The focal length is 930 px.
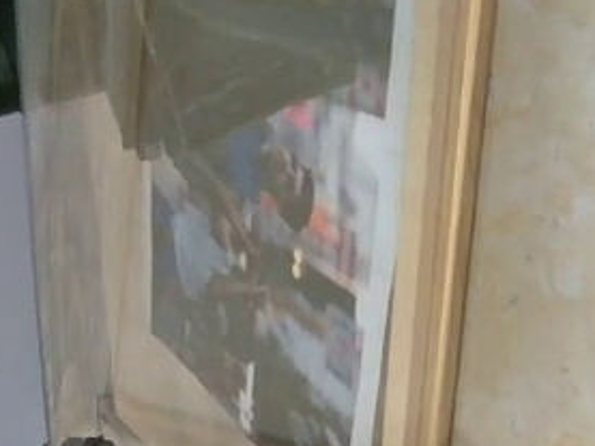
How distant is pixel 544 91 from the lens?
35.3cm

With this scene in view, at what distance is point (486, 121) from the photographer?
38.0 centimetres

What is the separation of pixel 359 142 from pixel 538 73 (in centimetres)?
9.5

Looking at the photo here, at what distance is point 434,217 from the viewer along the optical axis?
1.300 feet

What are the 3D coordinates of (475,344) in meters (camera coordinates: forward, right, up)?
(0.403, 0.071, -0.051)

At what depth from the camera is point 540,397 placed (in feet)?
1.229

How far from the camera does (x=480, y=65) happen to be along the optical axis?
377 millimetres

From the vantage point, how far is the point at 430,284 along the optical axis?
40.6 cm

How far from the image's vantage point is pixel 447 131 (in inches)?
15.27

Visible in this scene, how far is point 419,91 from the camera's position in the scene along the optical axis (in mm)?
389

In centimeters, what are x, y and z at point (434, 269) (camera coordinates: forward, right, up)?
(40.6, 5.5, -2.0)

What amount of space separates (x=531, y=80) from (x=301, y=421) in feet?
0.813

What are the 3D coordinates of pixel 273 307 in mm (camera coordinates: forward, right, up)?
(540, -15, -49)

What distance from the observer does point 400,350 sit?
421mm
